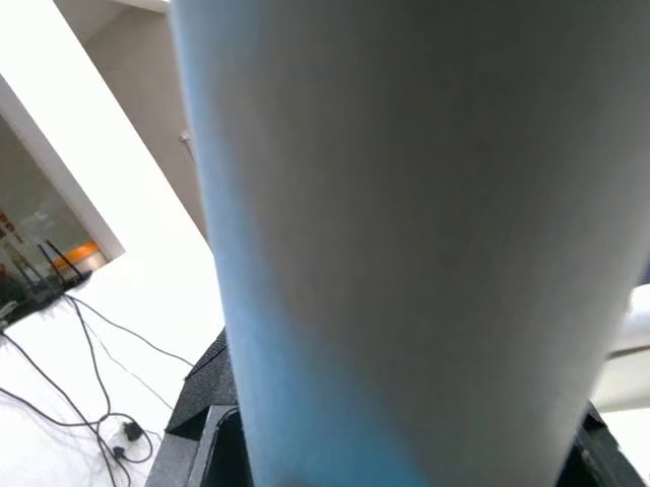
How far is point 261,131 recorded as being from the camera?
4.3 centimetres

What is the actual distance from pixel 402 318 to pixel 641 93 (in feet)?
0.10

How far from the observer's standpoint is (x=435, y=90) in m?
0.04

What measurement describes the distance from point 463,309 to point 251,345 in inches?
1.16

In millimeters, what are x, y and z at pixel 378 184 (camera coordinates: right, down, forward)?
(5, -6, 41)

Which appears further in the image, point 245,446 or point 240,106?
point 245,446

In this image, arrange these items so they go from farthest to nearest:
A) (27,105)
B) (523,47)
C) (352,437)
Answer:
1. (27,105)
2. (352,437)
3. (523,47)

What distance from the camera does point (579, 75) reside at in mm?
37

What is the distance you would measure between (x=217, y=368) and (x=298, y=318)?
0.03 meters

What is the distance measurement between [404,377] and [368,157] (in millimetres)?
27

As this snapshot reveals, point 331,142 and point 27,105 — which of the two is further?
point 27,105

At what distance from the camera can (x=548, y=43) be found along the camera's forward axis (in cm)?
3.5

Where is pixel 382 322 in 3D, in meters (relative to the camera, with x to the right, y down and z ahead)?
(0.007, 0.009, 0.047)

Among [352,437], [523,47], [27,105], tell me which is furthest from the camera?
[27,105]

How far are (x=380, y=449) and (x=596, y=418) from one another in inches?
1.52

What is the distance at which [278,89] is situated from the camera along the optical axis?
0.132ft

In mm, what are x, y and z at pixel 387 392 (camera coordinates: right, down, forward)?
(8, 19, 51)

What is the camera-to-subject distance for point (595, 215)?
0.04 meters

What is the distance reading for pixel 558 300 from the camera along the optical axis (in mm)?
46

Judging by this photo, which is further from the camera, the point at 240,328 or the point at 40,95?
the point at 40,95

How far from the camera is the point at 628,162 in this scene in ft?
0.14

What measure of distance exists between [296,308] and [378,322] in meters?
0.01

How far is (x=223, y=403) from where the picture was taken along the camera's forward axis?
0.07 m
